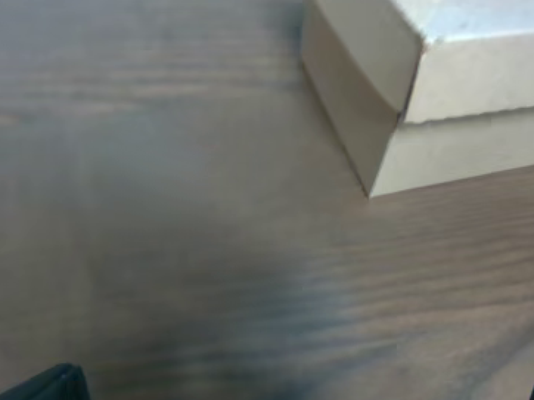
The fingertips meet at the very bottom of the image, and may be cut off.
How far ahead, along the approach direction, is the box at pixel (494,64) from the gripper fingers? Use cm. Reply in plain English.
14.4 cm.
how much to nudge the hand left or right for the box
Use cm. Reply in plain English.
It comes to 8.2 cm to the right.
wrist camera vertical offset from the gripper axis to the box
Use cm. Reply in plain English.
4.3 cm up.
